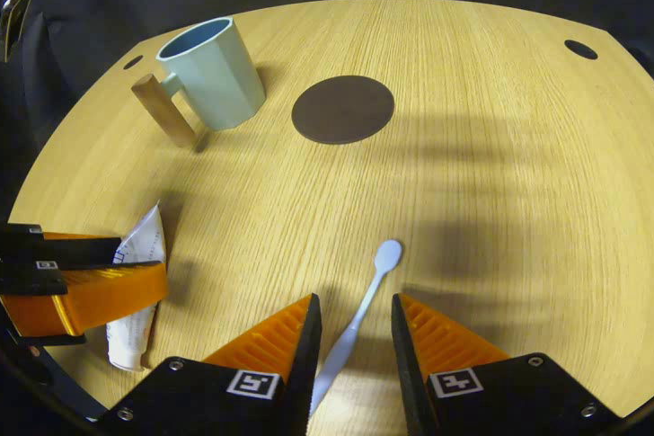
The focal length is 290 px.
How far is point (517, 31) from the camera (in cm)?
31.6
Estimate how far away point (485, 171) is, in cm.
20.4
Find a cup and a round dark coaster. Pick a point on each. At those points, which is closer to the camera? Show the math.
Cup: pixel (207, 63), depth ≈ 20.1 cm
Round dark coaster: pixel (342, 110), depth ≈ 26.1 cm
Compare the depths: 20.1 < 26.1
Closer: cup
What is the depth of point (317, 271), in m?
0.18
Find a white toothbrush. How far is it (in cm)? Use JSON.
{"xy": [390, 249], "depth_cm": 17.5}
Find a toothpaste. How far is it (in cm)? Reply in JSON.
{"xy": [143, 244], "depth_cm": 17.2}
